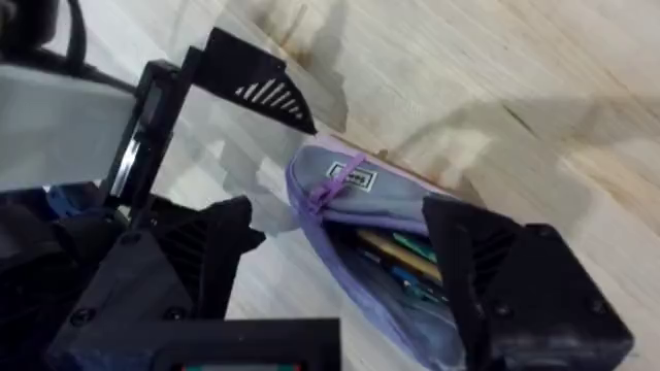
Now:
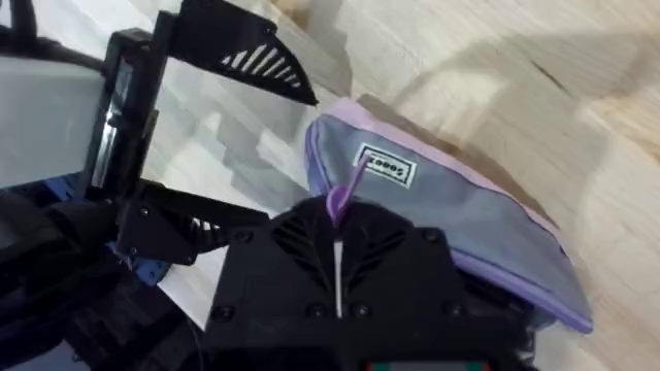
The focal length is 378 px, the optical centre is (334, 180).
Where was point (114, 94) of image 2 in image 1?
[143, 113]
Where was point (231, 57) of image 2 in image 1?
[244, 88]
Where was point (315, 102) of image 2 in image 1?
[314, 132]
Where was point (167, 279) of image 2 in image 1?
hidden
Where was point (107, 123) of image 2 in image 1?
[133, 138]
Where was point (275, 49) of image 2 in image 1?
[283, 84]
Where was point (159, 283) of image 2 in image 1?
hidden
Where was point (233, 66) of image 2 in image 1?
[245, 96]
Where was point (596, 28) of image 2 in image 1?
[558, 81]
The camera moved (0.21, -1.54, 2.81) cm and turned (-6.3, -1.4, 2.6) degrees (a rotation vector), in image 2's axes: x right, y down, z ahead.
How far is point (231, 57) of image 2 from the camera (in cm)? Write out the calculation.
Same point in image 1: (244, 88)
Lens distortion: small
Without the rotation = (244, 88) rotated by (6.3, 1.4, -2.6) degrees = (246, 47)
Shift in x = 246 - 231 = 15 px
Pixels from centre = 246 - 334 = -88 px
Depth = (focal length · move right - pixels from centre · move ahead) / shift = (378 · 0.21 - (-88) · 2.81) / 15 = (79.38 - (-247.28)) / 15 = 326.66 / 15 = 21.8 cm
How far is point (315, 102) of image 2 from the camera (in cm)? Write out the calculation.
Same point in image 1: (314, 132)
Lens distortion: small
Without the rotation = (314, 132) rotated by (6.3, 1.4, -2.6) degrees = (320, 90)
Shift in y = 90 - 102 = -12 px
Pixels from centre = 90 - 180 = -90 px
Depth = (focal length · move down - pixels from centre · move ahead) / shift = (378 · (-1.54) - (-90) · 2.81) / (-12) = (-582.12 - (-252.9)) / (-12) = -329.22 / (-12) = 27.4 cm
